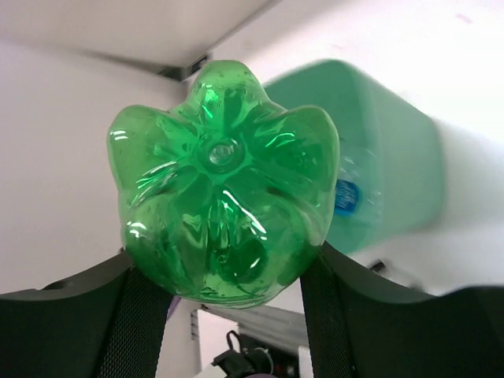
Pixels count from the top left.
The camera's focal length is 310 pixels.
Input: what's the side-to-side gap from the fingers to the green bottle located at column 224, row 176
In cm, please. Positive means right.
Output: -0.2
